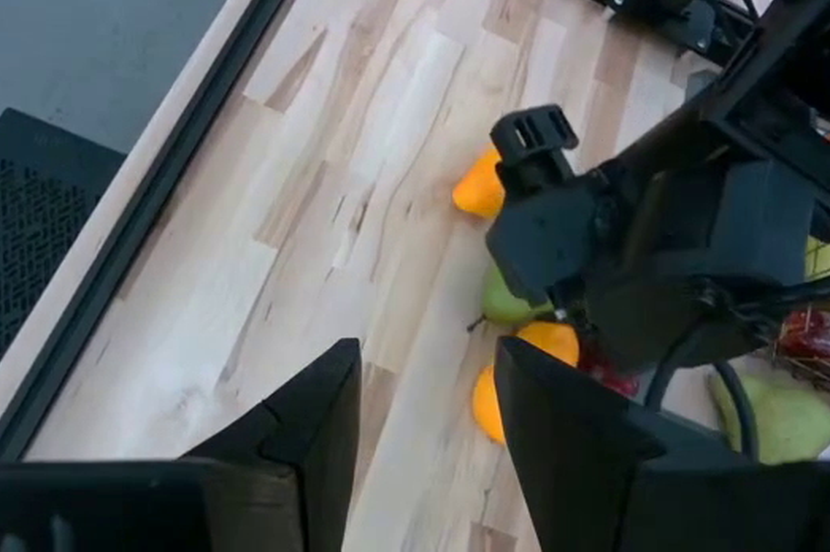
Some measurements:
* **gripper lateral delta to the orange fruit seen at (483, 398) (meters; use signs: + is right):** +0.067
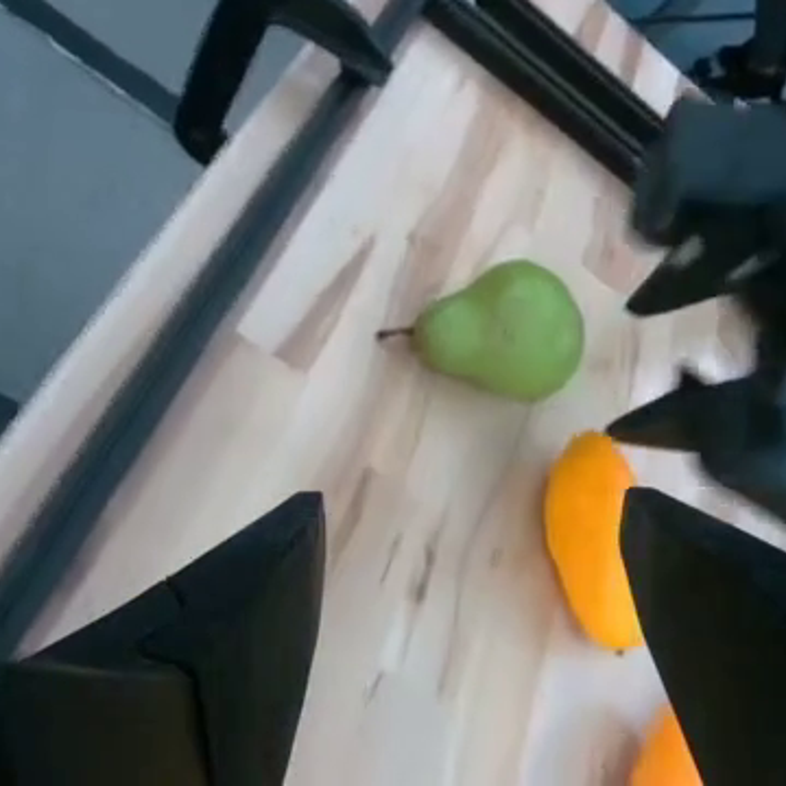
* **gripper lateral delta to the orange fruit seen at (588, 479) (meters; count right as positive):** +0.084
